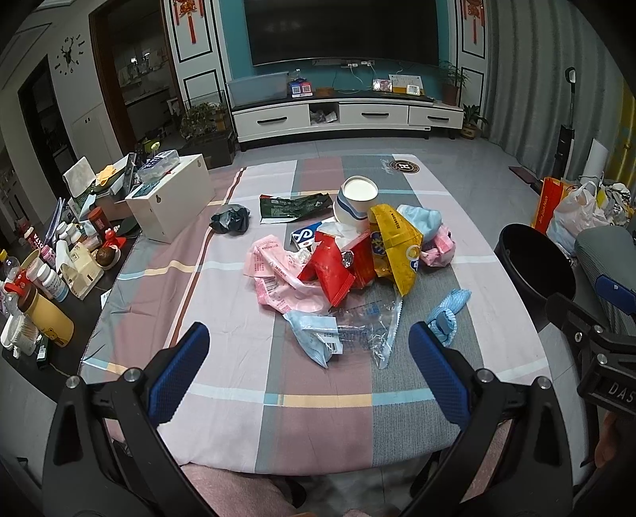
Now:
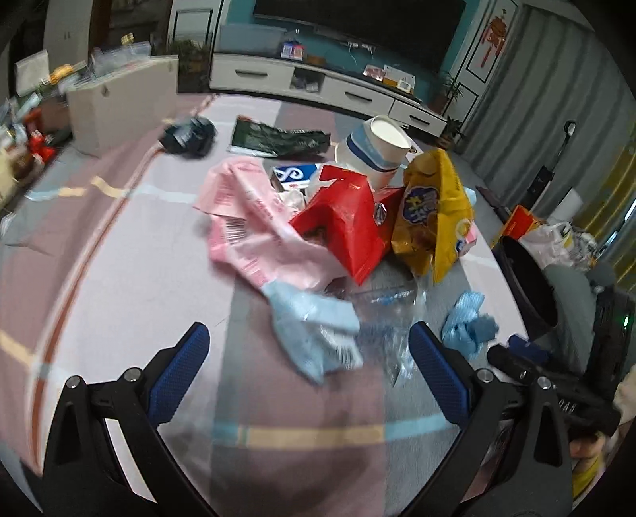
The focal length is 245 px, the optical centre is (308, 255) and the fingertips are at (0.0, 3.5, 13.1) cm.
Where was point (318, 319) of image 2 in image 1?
[311, 328]
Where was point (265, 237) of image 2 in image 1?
[285, 286]
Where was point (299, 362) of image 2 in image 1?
[310, 355]
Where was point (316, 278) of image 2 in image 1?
[321, 305]
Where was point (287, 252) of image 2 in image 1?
[300, 293]
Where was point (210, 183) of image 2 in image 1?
[249, 258]
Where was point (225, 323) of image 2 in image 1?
[271, 338]
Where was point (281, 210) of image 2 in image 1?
[294, 267]
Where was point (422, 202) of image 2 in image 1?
[380, 241]
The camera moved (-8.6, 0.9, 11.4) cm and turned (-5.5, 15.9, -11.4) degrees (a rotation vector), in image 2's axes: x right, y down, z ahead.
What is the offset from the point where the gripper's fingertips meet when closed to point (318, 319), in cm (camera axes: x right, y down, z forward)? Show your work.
Match in image 1: (311, 328)
Lens distortion: small
Without the rotation = (311, 328) rotated by (5.5, -15.9, 11.4) degrees = (230, 298)
Shift in x = 230 - 318 = -88 px
Pixels from centre = 230 - 308 = -78 px
Depth = (focal length · move right - pixels from centre · move ahead) / shift = (245 · (-8.6) - (-78) · 11.4) / (-88) = (-2107 - (-889.2)) / (-88) = -1217.8 / (-88) = 13.8 cm
Right of the camera = (x - centre x) · depth / focal length = (318 - 308) · 13.8 / 245 = 0.6 cm
Down from the camera = (y - centre y) · depth / focal length = (319 - 255) · 13.8 / 245 = 3.6 cm
From the fingertips = (right, down, depth) - fingertips = (0.6, 3.6, 13.8) - (0.0, 3.5, 13.1) = (0.6, 0.1, 0.7) cm
Is that point where the fingertips would close? maybe
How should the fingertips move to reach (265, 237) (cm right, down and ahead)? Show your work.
Match in image 1: (285, 286)
Lens distortion: small
Without the rotation = (285, 286) rotated by (5.5, -15.9, 11.4) degrees = (210, 251)
Shift in x = 210 - 265 = -55 px
Pixels from centre = 210 - 308 = -98 px
Depth = (focal length · move right - pixels from centre · move ahead) / shift = (245 · (-8.6) - (-98) · 11.4) / (-55) = (-2107 - (-1117.2)) / (-55) = -989.8 / (-55) = 18.0 cm
Right of the camera = (x - centre x) · depth / focal length = (265 - 308) · 18.0 / 245 = -3.2 cm
Down from the camera = (y - centre y) · depth / focal length = (237 - 255) · 18.0 / 245 = -1.3 cm
From the fingertips = (right, down, depth) - fingertips = (-3.2, -1.3, 18.0) - (0.0, 3.5, 13.1) = (-3.2, -4.8, 4.9) cm
Is that point where the fingertips would close? no
